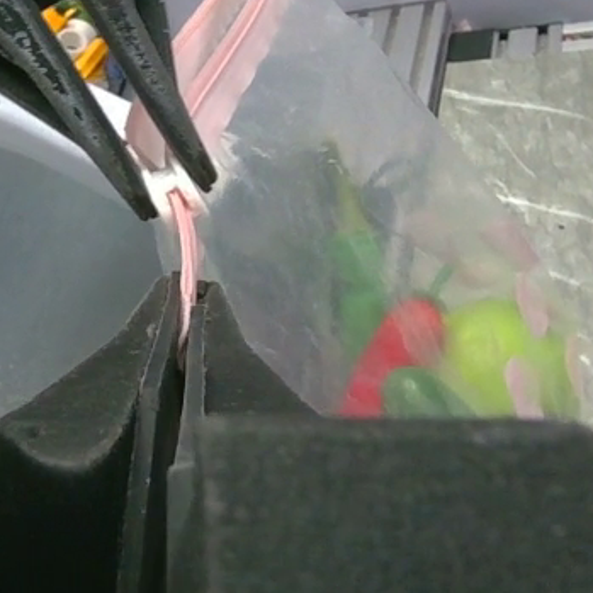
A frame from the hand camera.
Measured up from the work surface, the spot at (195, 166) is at 0.327 m.
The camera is 0.430 m above the work surface.
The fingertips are 0.316 m off the work surface.
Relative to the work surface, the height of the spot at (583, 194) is 0.000 m.
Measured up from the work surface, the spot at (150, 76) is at 0.344 m.
